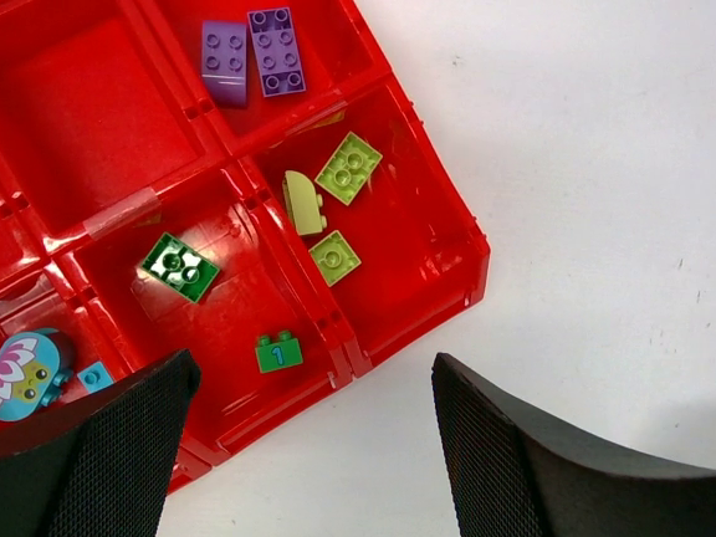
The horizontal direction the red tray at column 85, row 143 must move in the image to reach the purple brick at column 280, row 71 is right.
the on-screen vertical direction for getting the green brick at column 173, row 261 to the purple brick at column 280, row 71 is up
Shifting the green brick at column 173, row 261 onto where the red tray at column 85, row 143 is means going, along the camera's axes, 67 mm left, 87 mm up and 5 mm forward.
